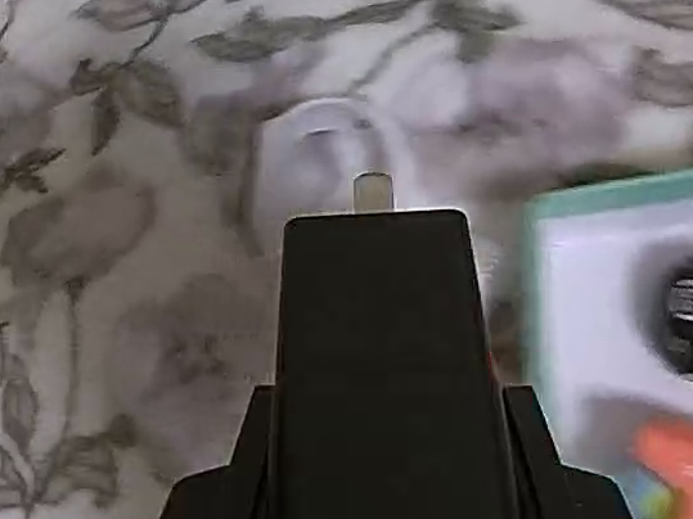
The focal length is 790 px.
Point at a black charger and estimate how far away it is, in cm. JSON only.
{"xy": [391, 510], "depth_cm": 8.4}
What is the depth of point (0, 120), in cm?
30.3
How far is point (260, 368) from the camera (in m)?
0.237
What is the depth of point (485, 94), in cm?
25.4
